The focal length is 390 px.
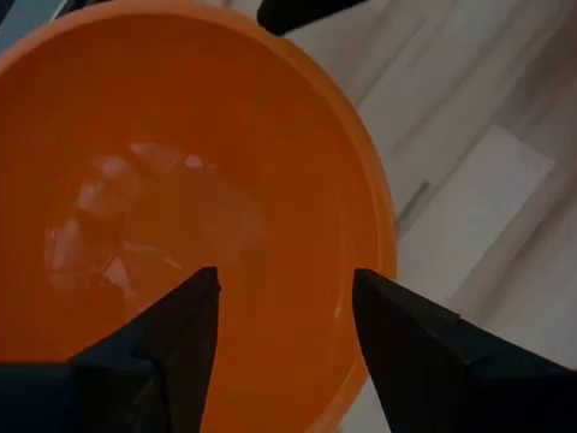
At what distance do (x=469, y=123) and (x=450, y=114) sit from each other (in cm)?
1.2

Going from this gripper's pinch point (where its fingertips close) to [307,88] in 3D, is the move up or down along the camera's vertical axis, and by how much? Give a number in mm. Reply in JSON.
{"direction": "up", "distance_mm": 76}

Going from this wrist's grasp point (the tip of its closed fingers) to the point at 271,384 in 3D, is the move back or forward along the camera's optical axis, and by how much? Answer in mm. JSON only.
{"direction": "forward", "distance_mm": 72}

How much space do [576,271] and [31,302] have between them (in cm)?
30.7

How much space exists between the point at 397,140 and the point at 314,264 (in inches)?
3.90

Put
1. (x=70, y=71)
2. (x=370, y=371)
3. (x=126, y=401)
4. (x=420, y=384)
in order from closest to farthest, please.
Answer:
1. (x=126, y=401)
2. (x=420, y=384)
3. (x=370, y=371)
4. (x=70, y=71)

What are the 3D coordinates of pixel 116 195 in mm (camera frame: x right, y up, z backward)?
(-102, 12, -222)

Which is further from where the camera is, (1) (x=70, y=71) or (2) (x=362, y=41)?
(2) (x=362, y=41)

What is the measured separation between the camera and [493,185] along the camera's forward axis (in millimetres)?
244

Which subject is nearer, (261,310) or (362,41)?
(261,310)

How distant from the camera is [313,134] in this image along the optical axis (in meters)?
0.195

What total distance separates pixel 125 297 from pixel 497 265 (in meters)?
0.220

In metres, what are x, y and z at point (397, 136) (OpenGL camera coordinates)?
(0.068, 0.050, -0.250)

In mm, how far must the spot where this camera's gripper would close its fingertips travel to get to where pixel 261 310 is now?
116

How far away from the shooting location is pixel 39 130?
193 millimetres

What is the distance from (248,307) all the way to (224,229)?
0.158 ft

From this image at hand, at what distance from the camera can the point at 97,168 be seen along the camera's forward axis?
0.706 ft

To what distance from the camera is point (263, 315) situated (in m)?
0.216

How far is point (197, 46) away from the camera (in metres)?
0.180

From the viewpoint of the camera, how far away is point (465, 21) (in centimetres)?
25.0

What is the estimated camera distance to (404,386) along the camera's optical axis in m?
0.080

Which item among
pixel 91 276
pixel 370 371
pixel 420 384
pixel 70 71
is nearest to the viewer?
pixel 420 384

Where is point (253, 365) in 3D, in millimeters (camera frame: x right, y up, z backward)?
(-18, -75, -194)

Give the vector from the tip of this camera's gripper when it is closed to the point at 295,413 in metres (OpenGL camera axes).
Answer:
(0.001, -0.062, -0.052)

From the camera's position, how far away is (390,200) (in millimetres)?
173

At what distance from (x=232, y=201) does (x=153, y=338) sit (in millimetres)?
172
